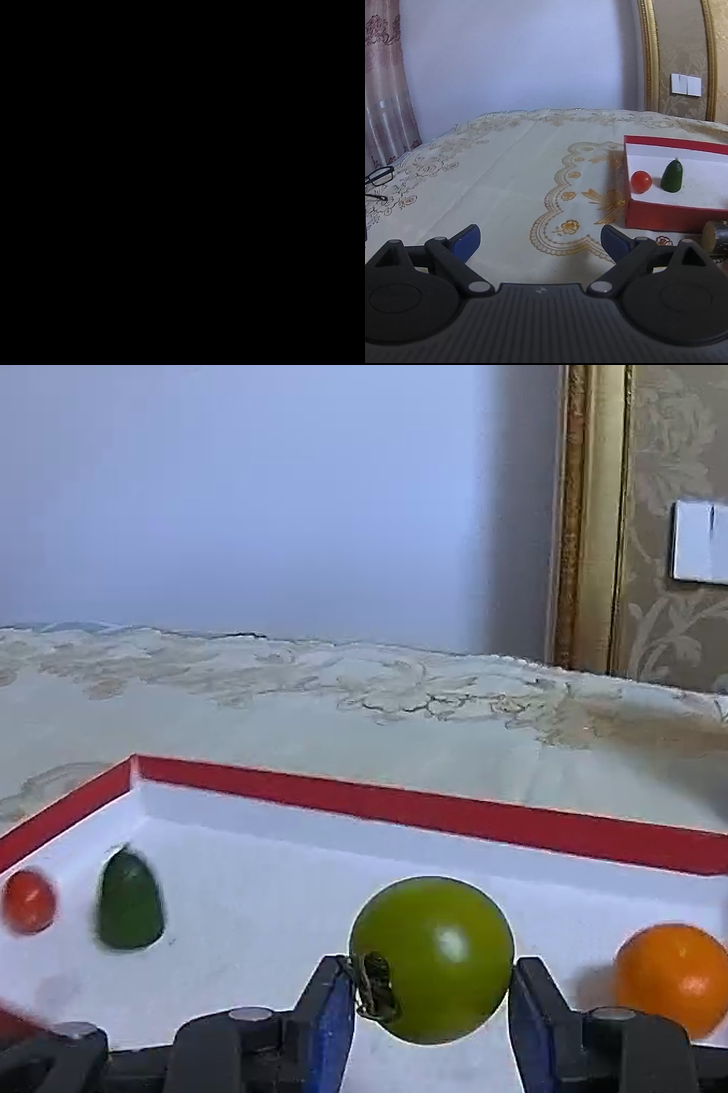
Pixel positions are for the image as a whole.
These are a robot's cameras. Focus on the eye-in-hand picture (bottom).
<question>Exceeds 40mm in width: the round green tomato at (433, 954)?</question>
<answer>No</answer>
<question>Tell me the distance between the small red tomato at (29, 900) and the round green tomato at (433, 954). [mm]</question>
<answer>239mm</answer>
<question>Depth reading at the round green tomato at (433, 954), in mm?</question>
<answer>130mm</answer>
